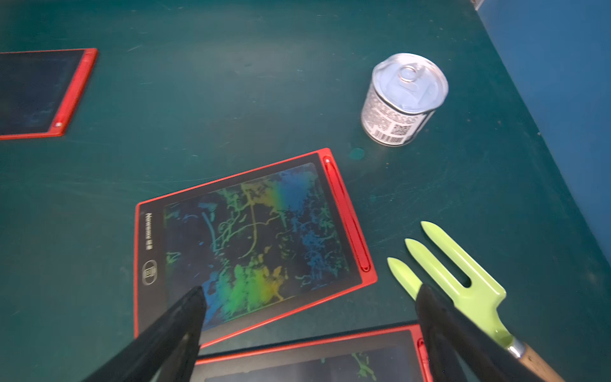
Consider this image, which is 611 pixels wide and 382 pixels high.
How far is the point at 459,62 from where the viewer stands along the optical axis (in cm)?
33.4

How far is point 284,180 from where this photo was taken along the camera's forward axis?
0.25 meters

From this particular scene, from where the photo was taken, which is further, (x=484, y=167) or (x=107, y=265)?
(x=484, y=167)

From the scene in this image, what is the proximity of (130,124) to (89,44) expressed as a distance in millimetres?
181

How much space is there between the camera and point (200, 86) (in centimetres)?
30.7

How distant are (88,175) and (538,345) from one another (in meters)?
0.50

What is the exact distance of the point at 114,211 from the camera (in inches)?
9.35

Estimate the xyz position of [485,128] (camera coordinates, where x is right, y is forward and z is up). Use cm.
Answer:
(24.2, 28.9, 6.3)

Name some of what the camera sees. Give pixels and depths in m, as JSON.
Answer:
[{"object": "stylus", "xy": [348, 215], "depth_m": 0.239}, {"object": "green fork", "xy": [479, 304], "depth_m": 0.203}, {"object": "scribbled writing tablet", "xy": [251, 238], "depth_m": 0.229}, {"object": "tin can", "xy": [404, 99], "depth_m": 0.224}]

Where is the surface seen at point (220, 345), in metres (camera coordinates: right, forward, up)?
(-0.077, 0.192, -0.140)

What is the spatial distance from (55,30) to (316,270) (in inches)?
21.31

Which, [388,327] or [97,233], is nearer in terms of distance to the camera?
[388,327]

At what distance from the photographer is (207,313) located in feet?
0.66

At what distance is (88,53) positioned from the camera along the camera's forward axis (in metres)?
0.33

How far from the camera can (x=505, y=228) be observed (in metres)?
0.24

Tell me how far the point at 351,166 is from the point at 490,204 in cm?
16.5

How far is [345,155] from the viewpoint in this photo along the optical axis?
0.884 ft

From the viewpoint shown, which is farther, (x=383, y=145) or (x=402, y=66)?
(x=383, y=145)
